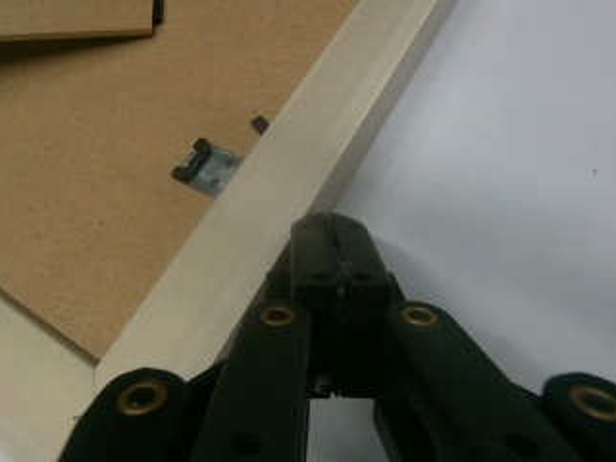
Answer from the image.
camera-to-backing board at (49, 174) distance	0.16 metres.
camera-to-pale rail at (260, 222) distance	0.11 metres.
the spot at pixel (216, 147) depth (from camera)	0.14 metres.
depth margin the spot at pixel (582, 249) over the spot at pixel (599, 428)	0.06 metres.
the spot at pixel (528, 137) depth value	0.13 metres.
distance camera to the spot at pixel (372, 339)	0.08 metres.
